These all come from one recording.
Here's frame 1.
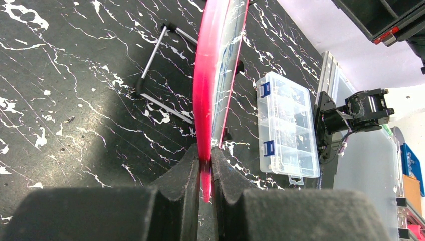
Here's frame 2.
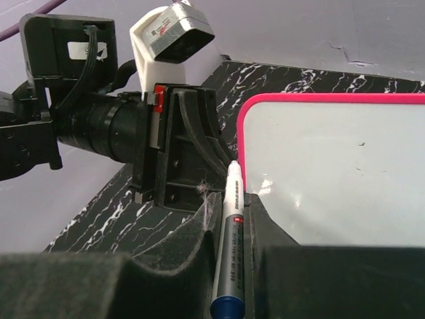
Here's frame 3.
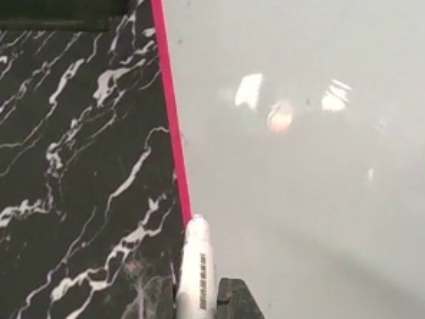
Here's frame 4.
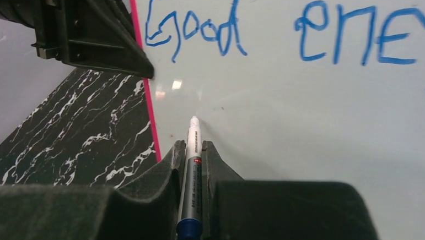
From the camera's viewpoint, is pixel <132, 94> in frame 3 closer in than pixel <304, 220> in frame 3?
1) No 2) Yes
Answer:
1)
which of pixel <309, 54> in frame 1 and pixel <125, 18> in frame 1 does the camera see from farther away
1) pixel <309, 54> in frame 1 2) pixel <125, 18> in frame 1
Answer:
1)
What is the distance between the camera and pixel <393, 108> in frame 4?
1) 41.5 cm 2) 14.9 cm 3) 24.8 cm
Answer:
2)
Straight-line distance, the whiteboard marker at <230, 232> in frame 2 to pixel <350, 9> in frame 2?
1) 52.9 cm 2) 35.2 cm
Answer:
1)
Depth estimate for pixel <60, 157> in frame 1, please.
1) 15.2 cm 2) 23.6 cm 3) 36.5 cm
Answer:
2)
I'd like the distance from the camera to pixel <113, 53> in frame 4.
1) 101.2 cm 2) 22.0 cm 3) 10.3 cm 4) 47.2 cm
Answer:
2)
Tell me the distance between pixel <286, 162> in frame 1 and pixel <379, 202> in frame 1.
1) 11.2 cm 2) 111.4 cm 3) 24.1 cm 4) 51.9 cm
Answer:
4)
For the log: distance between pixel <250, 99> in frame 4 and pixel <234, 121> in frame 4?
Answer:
2.6 cm
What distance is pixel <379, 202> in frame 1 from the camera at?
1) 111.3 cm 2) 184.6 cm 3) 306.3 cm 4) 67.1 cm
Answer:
4)
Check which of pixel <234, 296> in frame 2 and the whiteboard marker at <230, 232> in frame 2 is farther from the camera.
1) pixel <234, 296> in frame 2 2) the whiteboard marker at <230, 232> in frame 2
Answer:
2)
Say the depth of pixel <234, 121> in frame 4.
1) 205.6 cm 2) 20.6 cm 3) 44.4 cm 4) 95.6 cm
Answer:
2)
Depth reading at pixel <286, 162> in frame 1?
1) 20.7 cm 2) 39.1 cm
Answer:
2)
